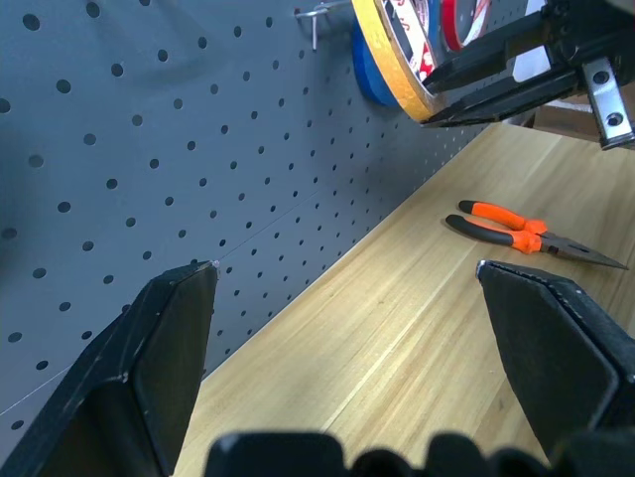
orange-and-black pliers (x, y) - [516, 227]
